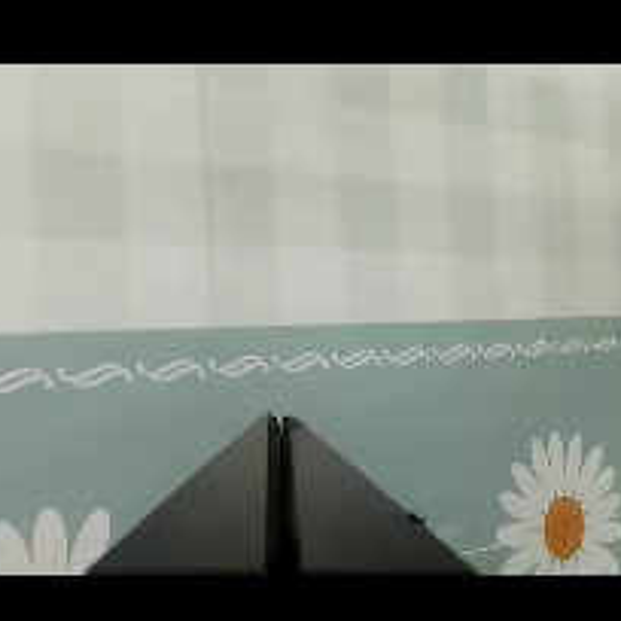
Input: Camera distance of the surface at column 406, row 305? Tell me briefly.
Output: About 41.3 cm from the camera.
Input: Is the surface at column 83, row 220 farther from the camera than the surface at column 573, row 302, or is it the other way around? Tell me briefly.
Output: Probably the surface at column 573, row 302.
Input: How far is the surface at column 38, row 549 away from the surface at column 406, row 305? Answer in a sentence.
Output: That's roughly 22.7 cm.
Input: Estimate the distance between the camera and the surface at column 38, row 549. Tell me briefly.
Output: Somewhere near 29.2 cm.
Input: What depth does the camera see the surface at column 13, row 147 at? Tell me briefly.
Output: About 30.4 cm from the camera.
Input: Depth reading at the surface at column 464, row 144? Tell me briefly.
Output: Roughly 44.8 cm.
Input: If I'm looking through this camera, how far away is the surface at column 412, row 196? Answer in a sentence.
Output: That's 42.2 cm.
